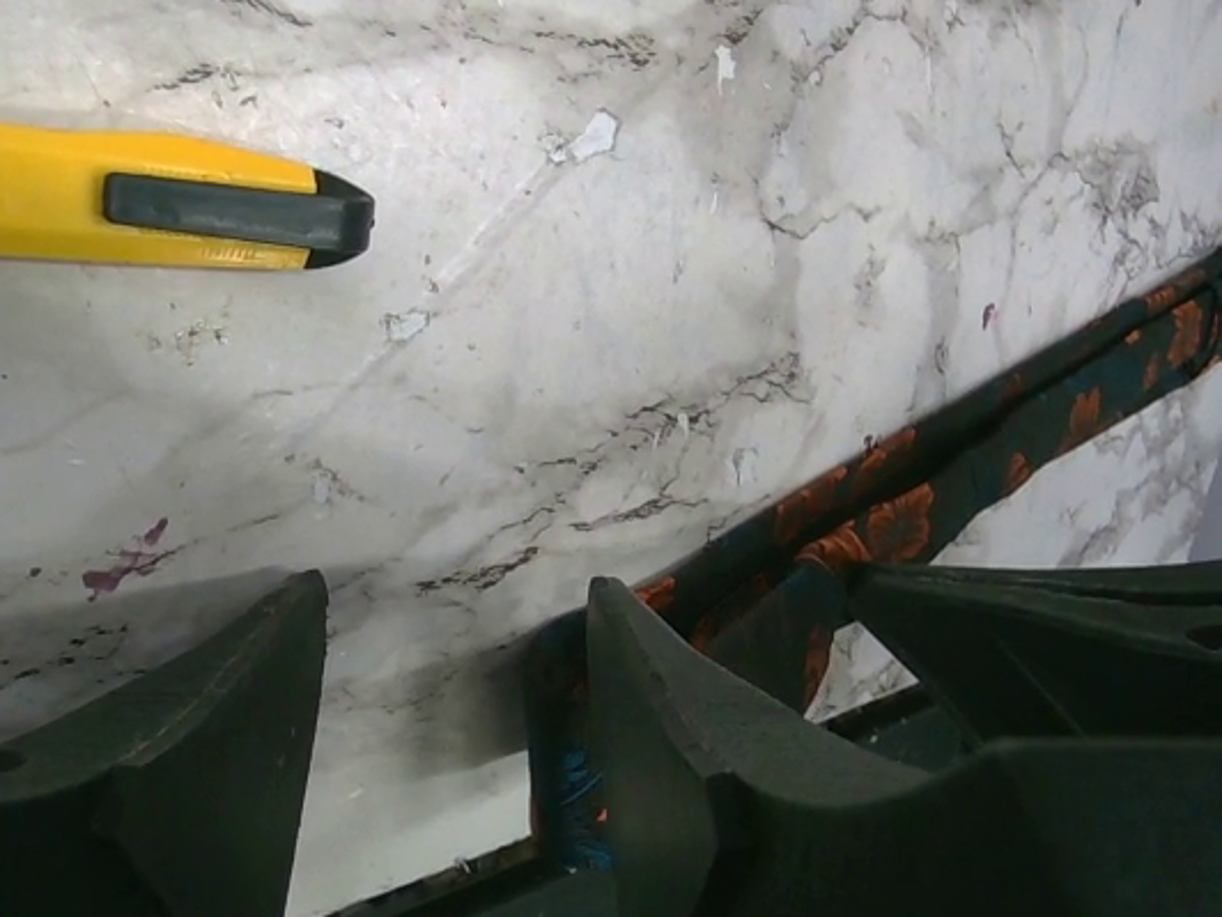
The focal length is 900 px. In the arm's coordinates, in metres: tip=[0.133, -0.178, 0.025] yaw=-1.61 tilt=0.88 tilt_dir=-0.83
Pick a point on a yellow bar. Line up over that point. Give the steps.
Yellow bar: pixel (31, 191)
Spot straight below the gripper: (390, 561)
Offset right in the image ≈ -0.055 m
Offset up in the image ≈ 0.063 m
Image right, in the arm's axes = (cos(yaw), sin(yaw)) = (cos(-1.61), sin(-1.61)) = (-0.039, -0.999)
Image up, in the arm's axes = (-sin(yaw), cos(yaw)) = (0.999, -0.039)
Move = offset right · image right + offset up · image up = -0.055 · (-0.039, -0.999) + 0.063 · (0.999, -0.039) = (0.065, 0.052) m
Target = tip + move = (0.133, -0.178) + (0.065, 0.052) = (0.198, -0.126) m
Length of the move = √(0.065² + 0.052²) = 0.083 m
Lined up before moving (within 0.02 m)? 0.083 ≥ 0.02, so no
